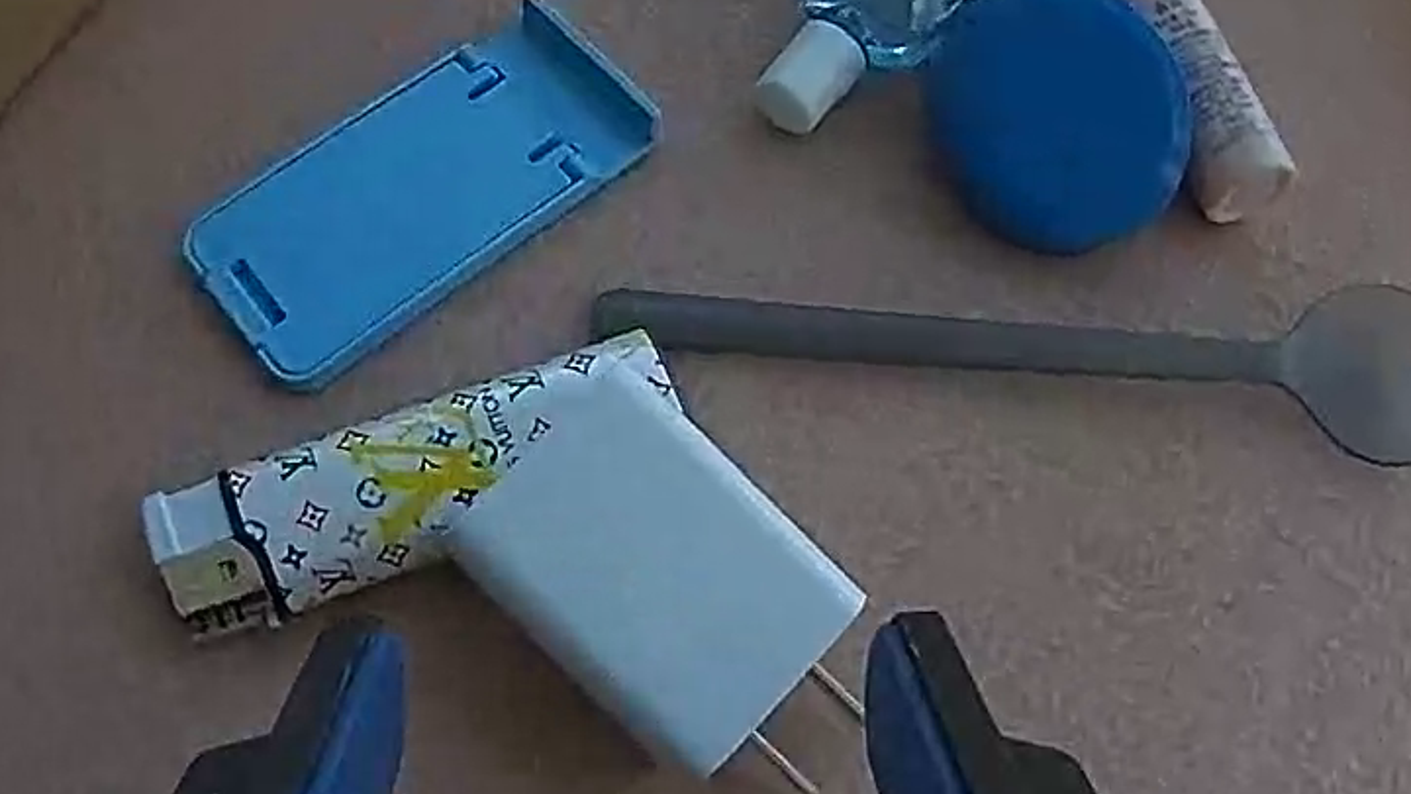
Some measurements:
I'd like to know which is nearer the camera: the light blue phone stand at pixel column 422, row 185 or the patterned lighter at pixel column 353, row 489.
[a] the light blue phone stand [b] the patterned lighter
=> b
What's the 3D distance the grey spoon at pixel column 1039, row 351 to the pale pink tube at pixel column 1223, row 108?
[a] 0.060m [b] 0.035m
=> a
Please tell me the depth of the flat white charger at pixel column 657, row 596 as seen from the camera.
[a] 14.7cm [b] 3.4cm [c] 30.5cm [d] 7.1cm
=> a
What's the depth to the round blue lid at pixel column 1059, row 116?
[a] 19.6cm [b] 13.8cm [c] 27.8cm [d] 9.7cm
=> a
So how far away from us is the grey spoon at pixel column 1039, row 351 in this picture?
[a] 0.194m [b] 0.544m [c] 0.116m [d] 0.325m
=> a
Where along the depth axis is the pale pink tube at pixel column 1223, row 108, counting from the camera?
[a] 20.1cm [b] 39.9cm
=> a
